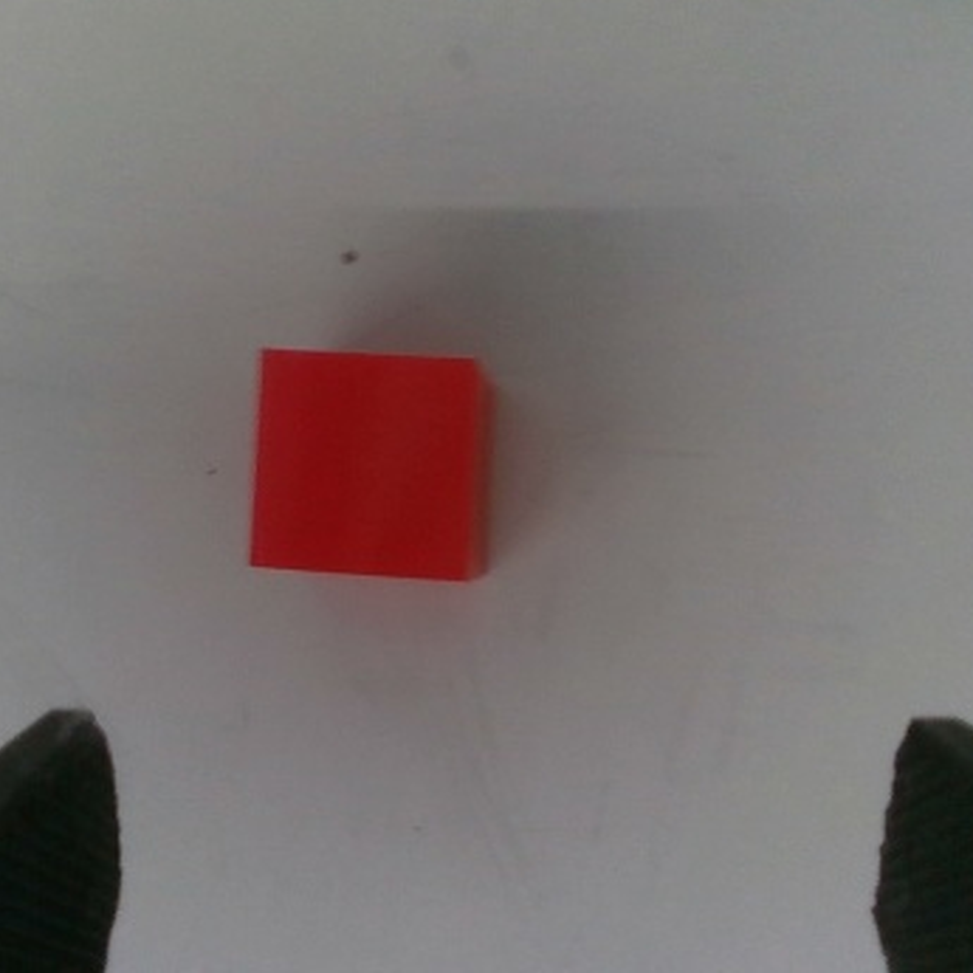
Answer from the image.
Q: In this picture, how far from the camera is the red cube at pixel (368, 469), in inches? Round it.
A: 11
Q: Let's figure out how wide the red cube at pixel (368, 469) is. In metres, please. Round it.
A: 0.05
